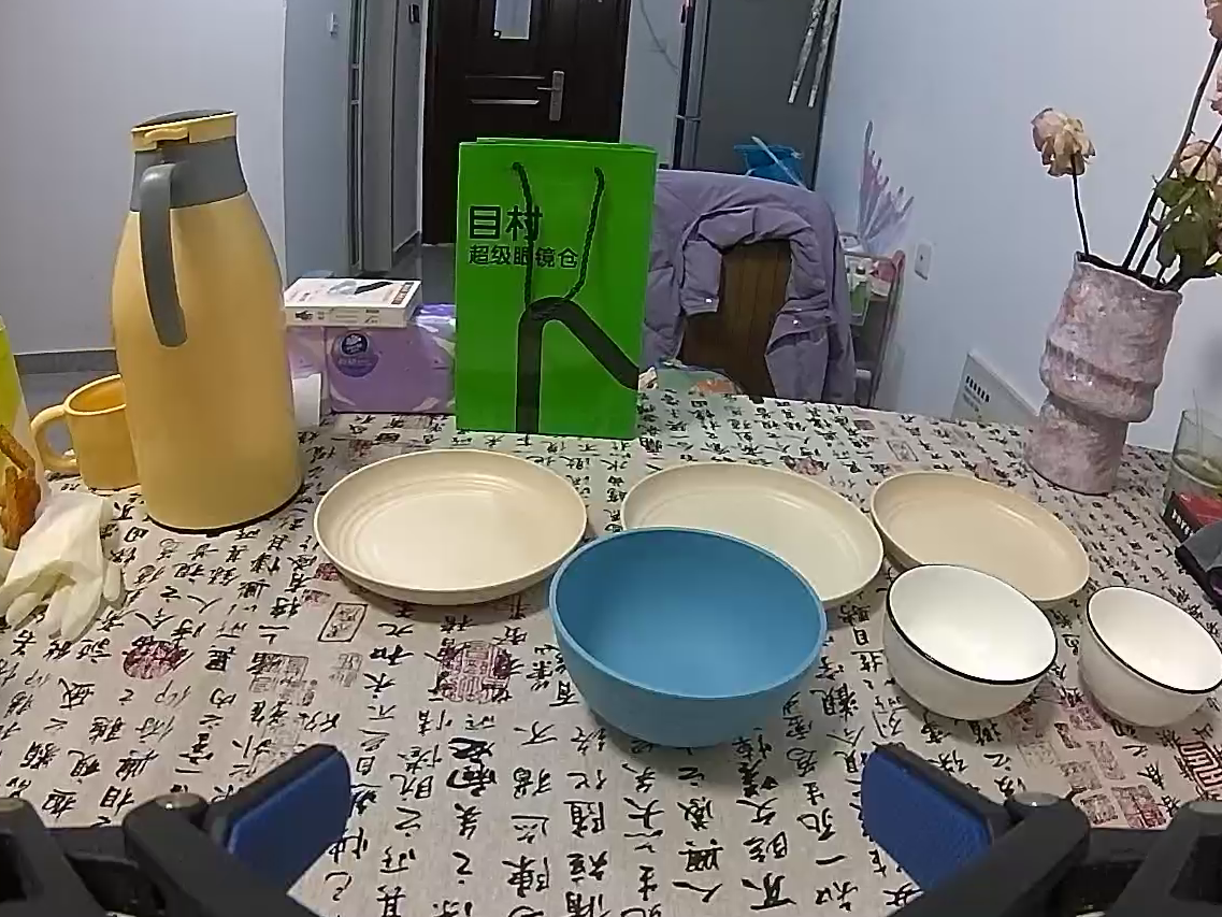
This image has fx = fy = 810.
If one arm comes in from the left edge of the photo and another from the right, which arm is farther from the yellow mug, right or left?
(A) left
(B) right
(B) right
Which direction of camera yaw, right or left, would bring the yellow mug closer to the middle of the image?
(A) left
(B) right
(A) left
